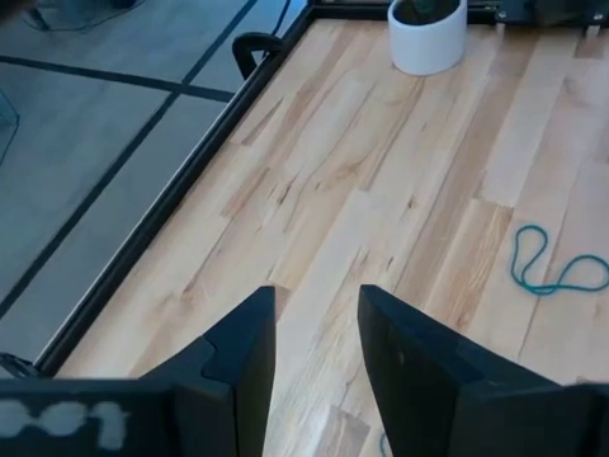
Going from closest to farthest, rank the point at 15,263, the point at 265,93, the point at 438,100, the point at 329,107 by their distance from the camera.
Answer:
1. the point at 438,100
2. the point at 329,107
3. the point at 265,93
4. the point at 15,263

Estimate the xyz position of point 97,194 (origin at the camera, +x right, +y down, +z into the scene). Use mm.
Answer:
(-1057, -171, 2035)

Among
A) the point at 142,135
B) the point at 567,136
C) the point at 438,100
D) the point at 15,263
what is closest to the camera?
the point at 567,136

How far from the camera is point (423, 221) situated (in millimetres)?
462

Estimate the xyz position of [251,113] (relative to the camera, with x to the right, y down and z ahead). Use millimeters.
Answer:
(-83, -179, 642)

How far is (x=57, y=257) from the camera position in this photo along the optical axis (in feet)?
6.15

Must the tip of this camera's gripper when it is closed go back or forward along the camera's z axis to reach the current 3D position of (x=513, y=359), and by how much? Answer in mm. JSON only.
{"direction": "forward", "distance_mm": 256}

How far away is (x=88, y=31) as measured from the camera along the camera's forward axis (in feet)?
10.15

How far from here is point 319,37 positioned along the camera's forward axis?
0.70 meters

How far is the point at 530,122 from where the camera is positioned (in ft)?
1.63

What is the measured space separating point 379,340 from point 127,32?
3.41m

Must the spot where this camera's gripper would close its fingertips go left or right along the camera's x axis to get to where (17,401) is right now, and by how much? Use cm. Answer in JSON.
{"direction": "left", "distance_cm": 2.9}

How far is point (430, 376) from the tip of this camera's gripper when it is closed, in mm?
45

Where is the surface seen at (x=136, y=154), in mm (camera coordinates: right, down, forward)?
(-889, -392, 2126)

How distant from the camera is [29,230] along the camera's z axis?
203.7cm

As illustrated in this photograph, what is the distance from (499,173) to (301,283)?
253mm

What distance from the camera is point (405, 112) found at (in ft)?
1.83

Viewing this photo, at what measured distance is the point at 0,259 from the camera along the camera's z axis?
1979mm

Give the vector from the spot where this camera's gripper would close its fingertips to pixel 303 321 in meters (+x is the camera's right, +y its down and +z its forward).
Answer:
(-0.006, 0.078, 0.325)

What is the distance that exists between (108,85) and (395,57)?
2.51m

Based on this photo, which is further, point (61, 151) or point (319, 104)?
point (61, 151)

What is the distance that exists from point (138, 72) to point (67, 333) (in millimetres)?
2472

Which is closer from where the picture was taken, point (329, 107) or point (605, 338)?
point (605, 338)

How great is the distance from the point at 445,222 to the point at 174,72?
7.882 feet

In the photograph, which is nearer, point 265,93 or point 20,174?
point 265,93

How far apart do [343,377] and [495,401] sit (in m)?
0.36

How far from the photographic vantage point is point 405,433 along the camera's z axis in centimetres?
7.9
